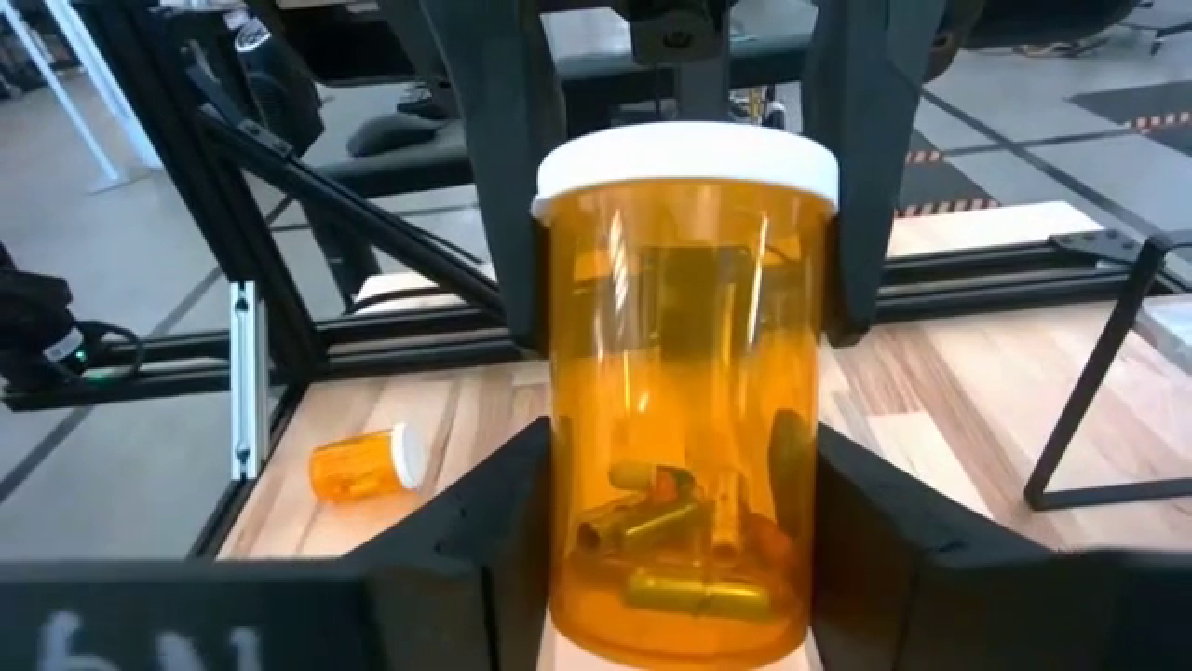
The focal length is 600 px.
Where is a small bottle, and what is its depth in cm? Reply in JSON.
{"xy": [365, 466], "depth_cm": 41.1}
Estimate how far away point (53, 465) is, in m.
1.738
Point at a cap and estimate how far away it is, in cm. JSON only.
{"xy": [673, 150], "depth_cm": 7.8}
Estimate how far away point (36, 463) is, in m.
1.750
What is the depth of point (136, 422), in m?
1.847
